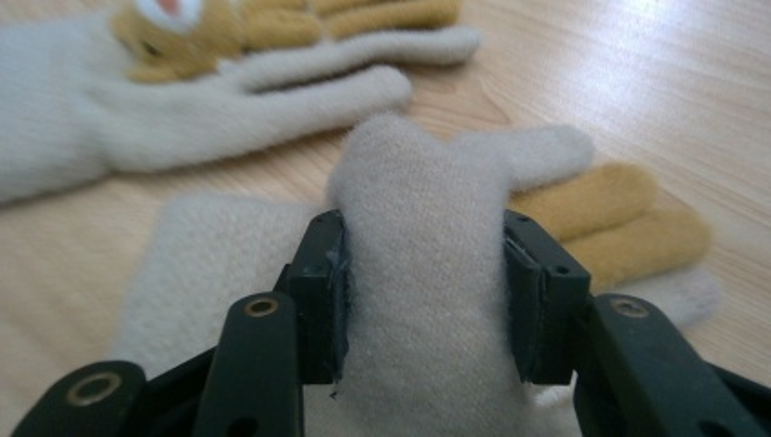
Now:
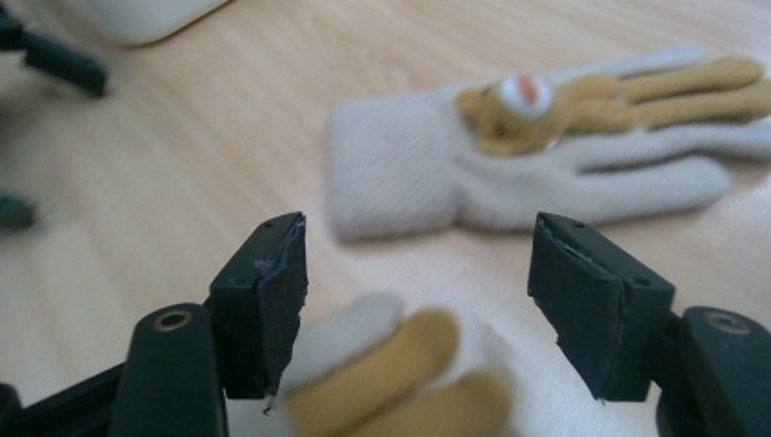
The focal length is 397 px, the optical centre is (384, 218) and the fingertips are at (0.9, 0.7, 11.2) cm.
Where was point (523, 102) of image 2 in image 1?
[164, 13]
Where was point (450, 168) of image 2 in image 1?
[79, 103]
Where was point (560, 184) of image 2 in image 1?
[225, 108]
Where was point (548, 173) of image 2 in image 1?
[210, 97]
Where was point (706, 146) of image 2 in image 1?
[388, 53]
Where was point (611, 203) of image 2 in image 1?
[281, 121]
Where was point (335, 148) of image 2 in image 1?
out of view
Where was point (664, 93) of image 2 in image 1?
[352, 3]
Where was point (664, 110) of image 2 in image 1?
[350, 19]
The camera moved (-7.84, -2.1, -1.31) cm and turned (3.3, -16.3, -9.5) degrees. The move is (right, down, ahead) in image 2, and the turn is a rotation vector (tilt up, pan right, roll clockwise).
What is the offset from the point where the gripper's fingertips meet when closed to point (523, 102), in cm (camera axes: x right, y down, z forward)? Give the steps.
In image 1: (164, 13)
Lens distortion: small
With the camera's turn undone = (164, 13) rotated by (-3.3, 16.3, 9.5) degrees = (327, 38)
Parallax in x = 327 - 523 = -196 px
Pixels from centre = 327 - 384 = -57 px
Depth = (focal length * move right - pixels from centre * move ahead) / parallax = (397 * (-7.84) - (-57) * (-1.31)) / (-196) = (-3112.48 - 74.67) / (-196) = -3187.15 / (-196) = 16.3 cm
Right of the camera = (x - centre x) * depth / focal length = (523 - 384) * 16.3 / 397 = 5.7 cm
Down from the camera = (y - centre y) * depth / focal length = (102 - 218) * 16.3 / 397 = -4.8 cm
From the fingertips = (right, down, depth) - fingertips = (5.7, -4.8, 16.3) - (0.9, 0.7, 11.2) = (4.8, -5.5, 5.1) cm
Would the fingertips close on that exact spot? no
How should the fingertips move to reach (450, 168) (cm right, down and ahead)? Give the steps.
In image 1: (79, 103)
Lens distortion: small
With the camera's turn undone = (79, 103) rotated by (-3.3, 16.3, 9.5) degrees = (249, 109)
Parallax in x = 249 - 450 = -201 px
Pixels from centre = 249 - 384 = -135 px
Depth = (focal length * move right - pixels from centre * move ahead) / parallax = (397 * (-7.84) - (-135) * (-1.31)) / (-201) = (-3112.48 - 176.85) / (-201) = -3289.33 / (-201) = 16.4 cm
Right of the camera = (x - centre x) * depth / focal length = (450 - 384) * 16.4 / 397 = 2.7 cm
Down from the camera = (y - centre y) * depth / focal length = (168 - 218) * 16.4 / 397 = -2.1 cm
From the fingertips = (right, down, depth) - fingertips = (2.7, -2.1, 16.4) - (0.9, 0.7, 11.2) = (1.8, -2.8, 5.2) cm
Would the fingertips close on that exact spot? no
